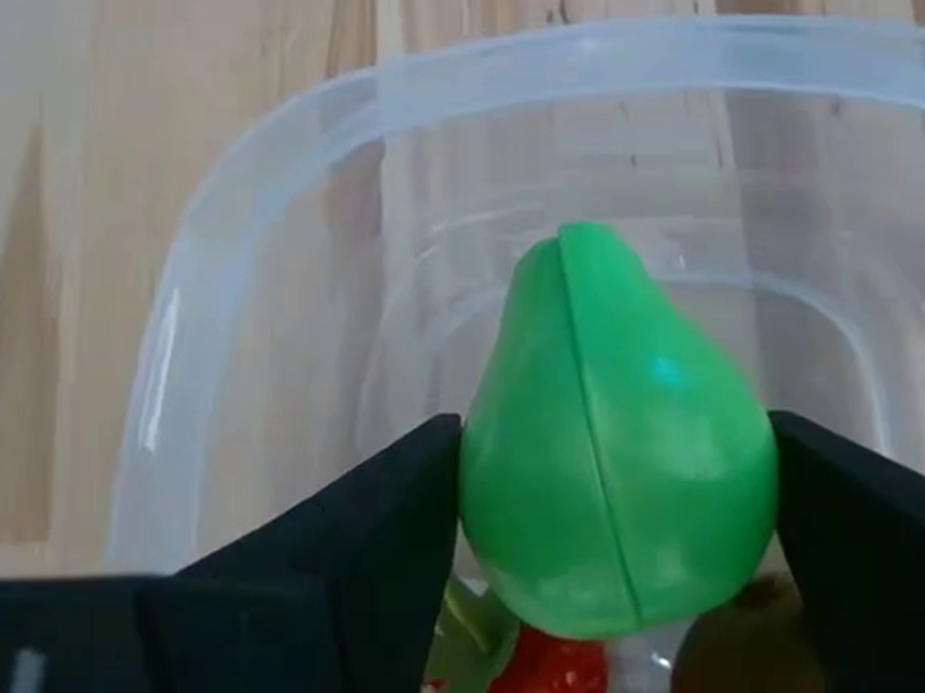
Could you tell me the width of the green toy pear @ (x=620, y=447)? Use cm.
About 4 cm.
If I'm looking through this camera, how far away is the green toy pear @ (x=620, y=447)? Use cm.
About 8 cm.
